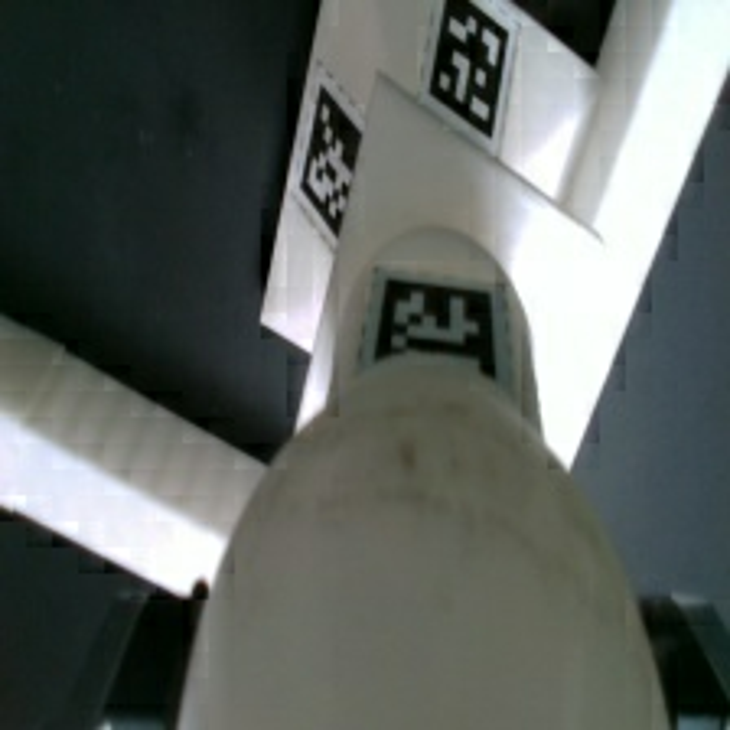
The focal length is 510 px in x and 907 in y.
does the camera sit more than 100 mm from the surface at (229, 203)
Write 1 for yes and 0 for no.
1
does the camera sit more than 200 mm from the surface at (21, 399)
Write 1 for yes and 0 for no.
0
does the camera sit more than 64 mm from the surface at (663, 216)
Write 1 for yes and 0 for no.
1
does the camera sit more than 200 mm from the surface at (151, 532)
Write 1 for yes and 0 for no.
0
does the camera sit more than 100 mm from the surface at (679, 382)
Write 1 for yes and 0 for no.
1
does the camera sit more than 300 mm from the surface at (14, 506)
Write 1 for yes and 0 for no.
0
